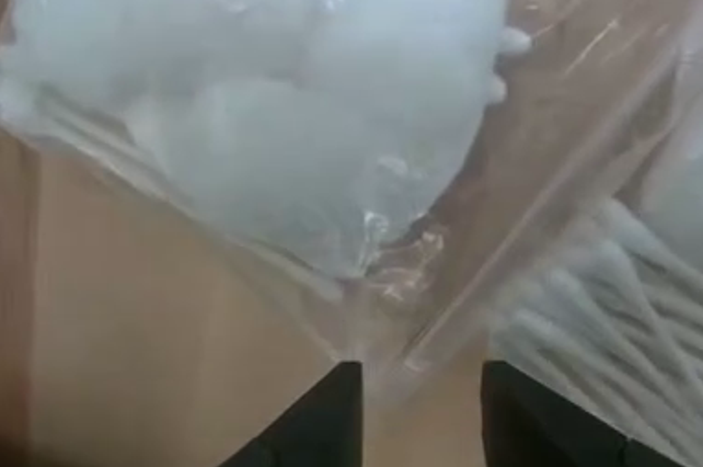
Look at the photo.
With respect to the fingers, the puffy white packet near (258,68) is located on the left.
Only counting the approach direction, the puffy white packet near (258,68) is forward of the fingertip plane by two centimetres.
